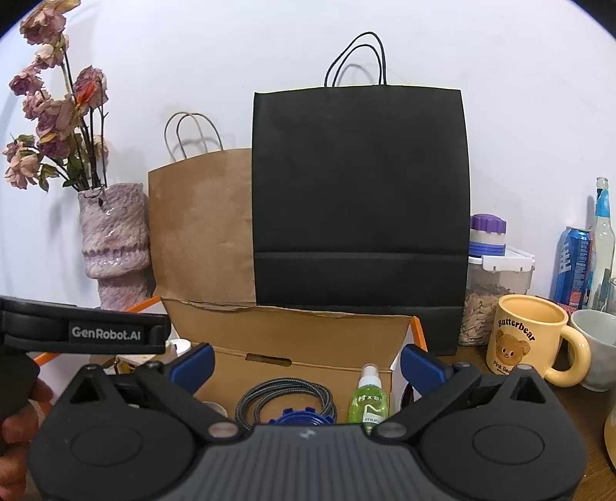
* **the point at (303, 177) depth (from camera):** 31 cm.
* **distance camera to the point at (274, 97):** 29 cm.
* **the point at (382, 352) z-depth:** 29 cm.
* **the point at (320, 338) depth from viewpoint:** 31 cm.
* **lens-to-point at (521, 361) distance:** 24 cm.
